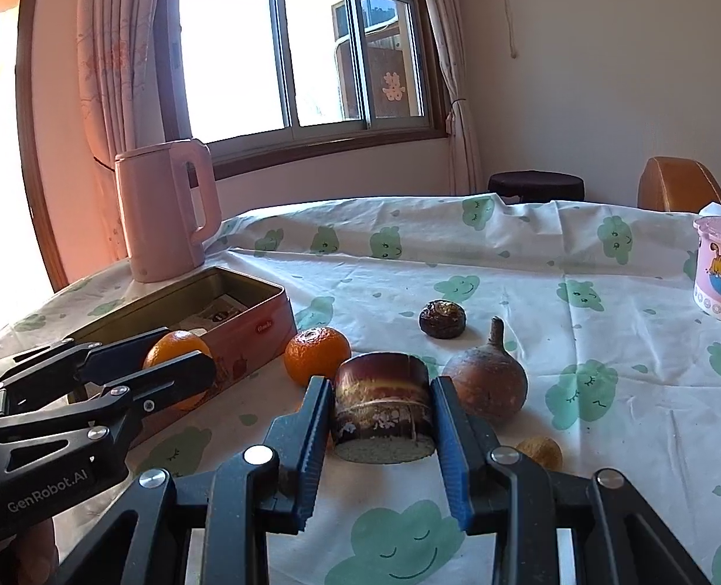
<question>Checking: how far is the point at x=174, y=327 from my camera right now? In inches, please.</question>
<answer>The depth is 13.9 in.</answer>
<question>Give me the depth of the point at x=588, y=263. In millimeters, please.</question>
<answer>339 mm, roughly.</answer>
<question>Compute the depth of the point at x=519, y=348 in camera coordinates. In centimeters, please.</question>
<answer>Approximately 24.7 cm.</answer>
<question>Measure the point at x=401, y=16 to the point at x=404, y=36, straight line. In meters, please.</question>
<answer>0.156 m or so.</answer>
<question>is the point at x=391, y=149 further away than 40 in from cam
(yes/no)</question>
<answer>Yes.</answer>
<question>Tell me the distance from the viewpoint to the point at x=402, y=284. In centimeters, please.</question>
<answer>Maybe 37.6 cm.</answer>
